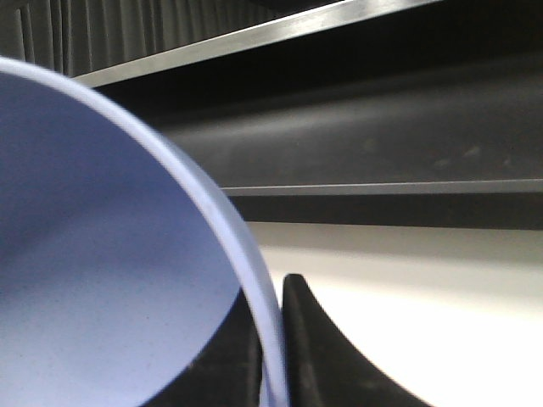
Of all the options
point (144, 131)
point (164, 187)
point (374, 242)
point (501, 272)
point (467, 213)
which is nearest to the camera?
point (144, 131)

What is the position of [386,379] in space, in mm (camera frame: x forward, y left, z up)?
(67, -18, -30)

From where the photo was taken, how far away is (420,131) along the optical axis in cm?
25.6

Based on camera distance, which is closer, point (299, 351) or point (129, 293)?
point (299, 351)

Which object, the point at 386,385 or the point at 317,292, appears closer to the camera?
the point at 386,385

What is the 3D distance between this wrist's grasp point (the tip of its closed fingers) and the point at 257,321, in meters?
0.032

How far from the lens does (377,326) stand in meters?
0.318

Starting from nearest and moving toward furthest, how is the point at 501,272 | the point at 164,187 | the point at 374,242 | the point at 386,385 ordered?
the point at 386,385 < the point at 164,187 < the point at 501,272 < the point at 374,242

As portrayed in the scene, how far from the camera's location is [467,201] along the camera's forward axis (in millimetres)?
213

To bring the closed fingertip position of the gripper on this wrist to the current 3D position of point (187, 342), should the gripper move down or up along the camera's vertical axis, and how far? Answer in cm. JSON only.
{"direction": "down", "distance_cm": 2.1}

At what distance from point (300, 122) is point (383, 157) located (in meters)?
0.069

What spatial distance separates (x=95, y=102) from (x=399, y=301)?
272mm

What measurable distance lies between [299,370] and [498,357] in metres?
0.260

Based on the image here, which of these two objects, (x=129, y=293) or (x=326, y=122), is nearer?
(x=129, y=293)

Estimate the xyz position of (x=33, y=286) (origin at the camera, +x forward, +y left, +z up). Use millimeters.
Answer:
(159, 92, -35)

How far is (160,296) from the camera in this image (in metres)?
0.152

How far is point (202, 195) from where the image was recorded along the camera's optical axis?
9.2cm

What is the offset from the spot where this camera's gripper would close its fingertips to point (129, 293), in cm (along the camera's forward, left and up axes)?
(3.8, 5.5, -0.5)

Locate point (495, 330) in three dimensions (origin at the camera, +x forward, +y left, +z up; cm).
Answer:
(27.7, -14.6, -9.0)

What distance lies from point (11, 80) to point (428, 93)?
225mm

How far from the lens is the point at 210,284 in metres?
0.145

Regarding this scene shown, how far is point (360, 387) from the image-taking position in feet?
0.212

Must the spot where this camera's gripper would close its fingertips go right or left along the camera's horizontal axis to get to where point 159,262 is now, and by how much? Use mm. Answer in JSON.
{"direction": "left", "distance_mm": 43}

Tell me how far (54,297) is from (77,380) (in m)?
0.032

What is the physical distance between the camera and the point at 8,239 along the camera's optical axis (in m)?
0.155

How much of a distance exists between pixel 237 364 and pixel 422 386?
274 millimetres

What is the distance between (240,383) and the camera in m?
0.066
